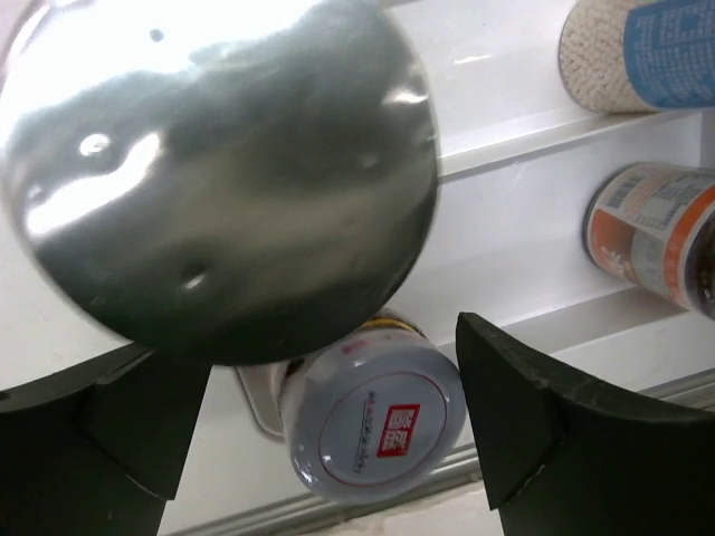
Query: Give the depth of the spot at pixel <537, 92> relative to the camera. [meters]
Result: 0.209 meters
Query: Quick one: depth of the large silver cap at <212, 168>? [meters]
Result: 0.055 meters
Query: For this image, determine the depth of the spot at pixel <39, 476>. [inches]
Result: 2.6 inches
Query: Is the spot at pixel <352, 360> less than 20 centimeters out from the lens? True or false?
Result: True
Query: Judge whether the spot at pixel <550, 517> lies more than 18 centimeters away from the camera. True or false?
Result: False
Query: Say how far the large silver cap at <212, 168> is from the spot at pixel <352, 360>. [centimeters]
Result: 7.9 centimeters
